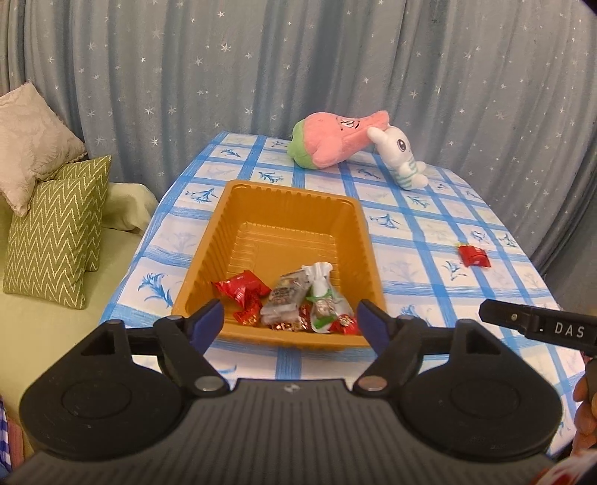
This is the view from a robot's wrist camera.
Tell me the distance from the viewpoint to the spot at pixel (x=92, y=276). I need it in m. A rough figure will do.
0.69 meters

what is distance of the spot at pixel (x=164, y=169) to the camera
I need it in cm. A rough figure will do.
90 centimeters

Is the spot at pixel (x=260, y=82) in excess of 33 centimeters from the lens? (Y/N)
Y

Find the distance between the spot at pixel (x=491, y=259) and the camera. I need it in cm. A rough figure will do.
47 centimeters

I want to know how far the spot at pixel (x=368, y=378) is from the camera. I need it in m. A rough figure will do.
0.06 meters

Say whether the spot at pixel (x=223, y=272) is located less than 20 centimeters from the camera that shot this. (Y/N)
N

